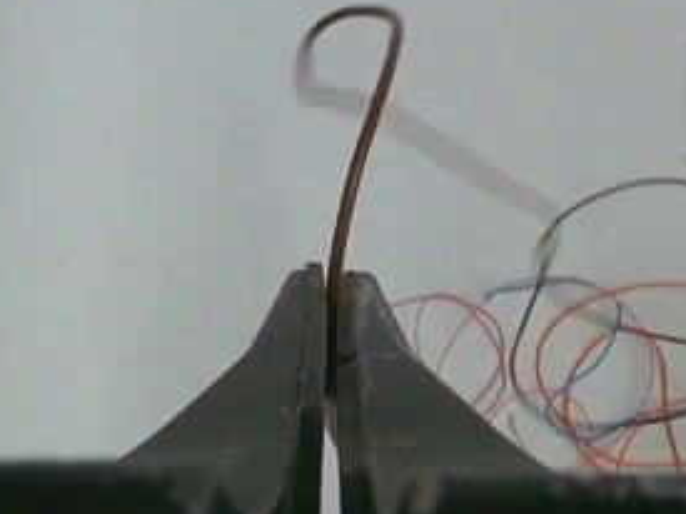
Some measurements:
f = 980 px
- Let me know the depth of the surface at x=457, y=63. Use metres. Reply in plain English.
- Depth: 0.611 meters.
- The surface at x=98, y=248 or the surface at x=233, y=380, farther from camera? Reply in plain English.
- My answer is the surface at x=98, y=248.
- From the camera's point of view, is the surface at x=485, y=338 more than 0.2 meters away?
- yep
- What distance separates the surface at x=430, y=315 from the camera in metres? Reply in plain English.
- That's 0.543 meters.
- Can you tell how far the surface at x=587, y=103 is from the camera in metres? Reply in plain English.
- 0.604 meters from the camera.
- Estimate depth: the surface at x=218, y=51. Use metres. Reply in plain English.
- The depth is 0.604 meters.
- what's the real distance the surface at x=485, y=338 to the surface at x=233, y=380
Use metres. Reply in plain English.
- 0.446 meters
